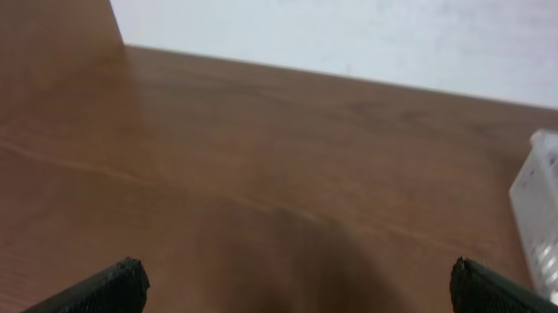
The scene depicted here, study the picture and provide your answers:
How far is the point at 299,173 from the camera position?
43.2 cm

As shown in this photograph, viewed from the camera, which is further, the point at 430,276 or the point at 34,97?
the point at 34,97

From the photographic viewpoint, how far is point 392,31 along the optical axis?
1.800 ft

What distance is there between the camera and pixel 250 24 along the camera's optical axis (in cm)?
61.4

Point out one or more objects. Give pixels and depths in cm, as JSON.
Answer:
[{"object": "pale wall", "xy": [374, 22], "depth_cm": 54.8}]

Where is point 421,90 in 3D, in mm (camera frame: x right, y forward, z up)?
(262, 587, 122)

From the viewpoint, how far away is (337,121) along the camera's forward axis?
0.518 meters

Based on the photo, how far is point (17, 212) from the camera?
0.388 metres

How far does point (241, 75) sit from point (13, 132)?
1.206 feet

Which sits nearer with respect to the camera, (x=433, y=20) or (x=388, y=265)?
(x=388, y=265)

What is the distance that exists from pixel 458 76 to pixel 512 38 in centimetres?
9.5

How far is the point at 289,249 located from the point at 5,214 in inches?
12.96

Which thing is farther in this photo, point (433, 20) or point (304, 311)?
point (433, 20)

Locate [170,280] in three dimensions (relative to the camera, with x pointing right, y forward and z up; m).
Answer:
(-0.107, 0.324, -0.123)

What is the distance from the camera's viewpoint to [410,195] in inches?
15.83

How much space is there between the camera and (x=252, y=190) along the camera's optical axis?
0.411 metres

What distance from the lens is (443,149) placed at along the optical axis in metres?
0.467

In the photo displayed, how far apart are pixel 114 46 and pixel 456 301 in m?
0.781
